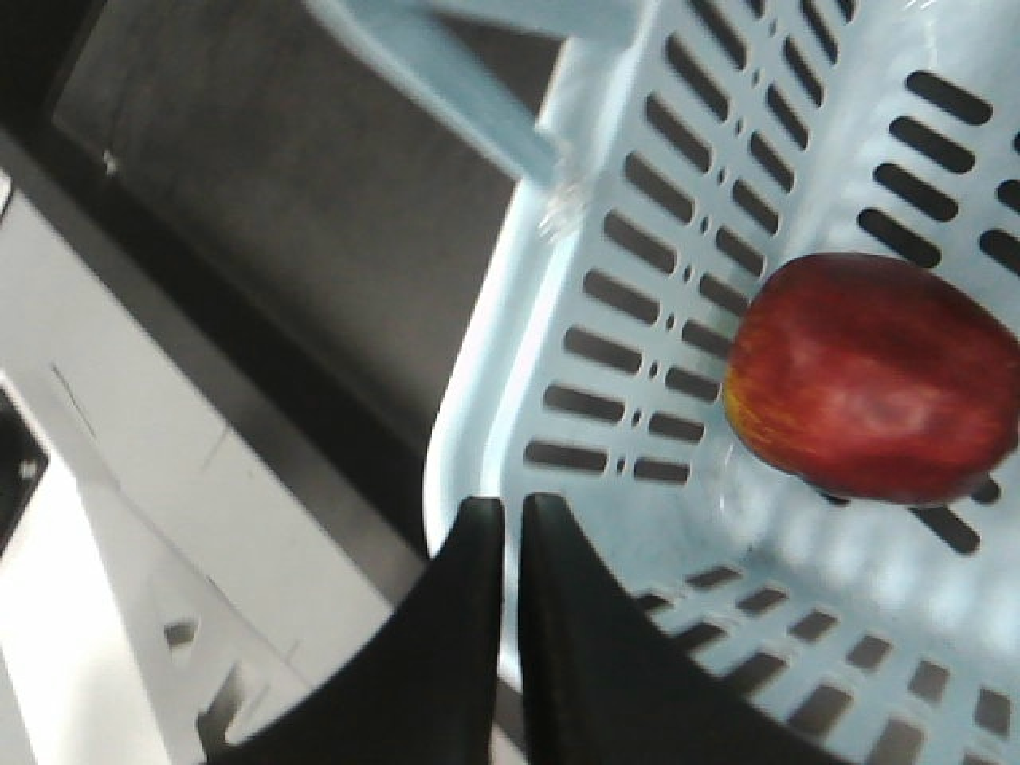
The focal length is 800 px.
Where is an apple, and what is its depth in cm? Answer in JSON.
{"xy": [869, 378], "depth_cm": 21.2}
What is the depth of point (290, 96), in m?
0.535
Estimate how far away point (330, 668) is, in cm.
39.6
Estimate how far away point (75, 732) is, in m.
0.364
